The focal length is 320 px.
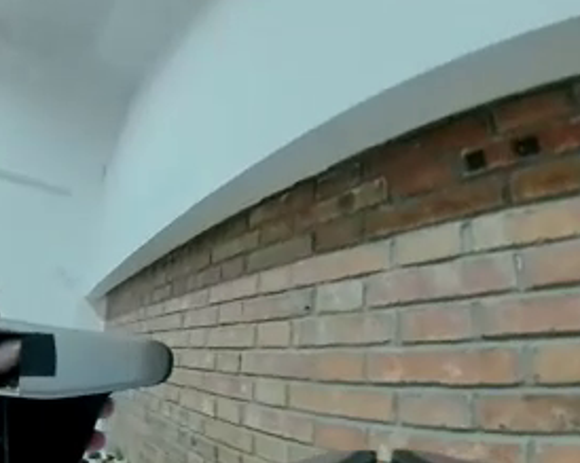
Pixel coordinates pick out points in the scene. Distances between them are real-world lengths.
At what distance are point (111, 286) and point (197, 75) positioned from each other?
1.185 metres

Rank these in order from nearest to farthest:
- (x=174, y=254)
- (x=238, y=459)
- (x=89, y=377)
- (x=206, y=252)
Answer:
(x=89, y=377)
(x=238, y=459)
(x=206, y=252)
(x=174, y=254)

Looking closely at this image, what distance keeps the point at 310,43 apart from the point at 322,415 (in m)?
0.656

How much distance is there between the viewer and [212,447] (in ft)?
2.341

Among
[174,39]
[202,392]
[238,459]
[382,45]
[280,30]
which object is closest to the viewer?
[382,45]

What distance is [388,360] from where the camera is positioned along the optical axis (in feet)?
1.374

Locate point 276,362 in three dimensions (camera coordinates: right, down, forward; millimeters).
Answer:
(-35, 256, 607)

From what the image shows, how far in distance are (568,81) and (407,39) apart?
23.1 cm

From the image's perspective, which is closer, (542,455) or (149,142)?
(542,455)

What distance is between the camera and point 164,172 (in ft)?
3.376

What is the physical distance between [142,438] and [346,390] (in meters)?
1.095

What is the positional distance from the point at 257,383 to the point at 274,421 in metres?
0.093

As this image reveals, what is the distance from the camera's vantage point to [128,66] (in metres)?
2.450

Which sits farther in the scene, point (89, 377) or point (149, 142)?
point (149, 142)

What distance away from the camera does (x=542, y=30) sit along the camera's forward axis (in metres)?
0.249

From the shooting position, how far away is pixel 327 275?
0.566 m

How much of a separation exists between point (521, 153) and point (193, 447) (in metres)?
1.021

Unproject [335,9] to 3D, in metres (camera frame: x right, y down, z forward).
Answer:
(0.061, -0.407, 0.544)

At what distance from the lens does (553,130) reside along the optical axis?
12.92 inches

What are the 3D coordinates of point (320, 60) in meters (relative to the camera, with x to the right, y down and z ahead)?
(0.039, -0.285, 0.518)

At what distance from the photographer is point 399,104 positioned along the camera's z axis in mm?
409

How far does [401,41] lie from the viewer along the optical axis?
39.0cm

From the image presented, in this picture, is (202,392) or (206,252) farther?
(206,252)
